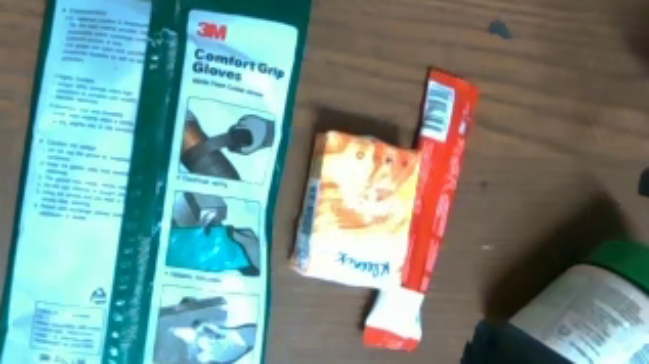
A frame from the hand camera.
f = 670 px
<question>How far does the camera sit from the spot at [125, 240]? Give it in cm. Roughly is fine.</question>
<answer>Close to 32 cm.</answer>
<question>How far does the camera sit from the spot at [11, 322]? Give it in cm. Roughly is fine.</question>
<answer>The depth is 31 cm.</answer>
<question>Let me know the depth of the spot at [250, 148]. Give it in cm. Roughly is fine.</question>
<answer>34 cm, roughly.</answer>
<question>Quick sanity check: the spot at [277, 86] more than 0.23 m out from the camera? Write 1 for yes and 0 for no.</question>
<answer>1</answer>
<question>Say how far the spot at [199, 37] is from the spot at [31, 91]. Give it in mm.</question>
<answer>Around 91 mm.</answer>
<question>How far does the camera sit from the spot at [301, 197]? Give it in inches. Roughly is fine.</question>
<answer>That's 14 in.</answer>
